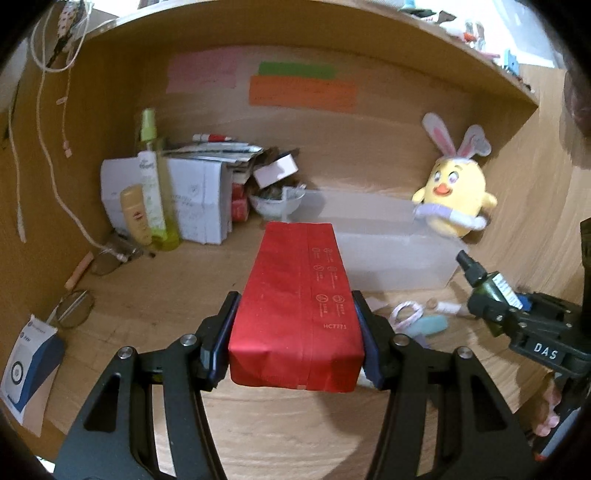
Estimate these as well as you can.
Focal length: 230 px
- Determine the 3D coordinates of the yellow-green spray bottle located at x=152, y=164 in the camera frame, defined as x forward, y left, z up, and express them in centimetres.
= (25.2, 19.3, 10.1)
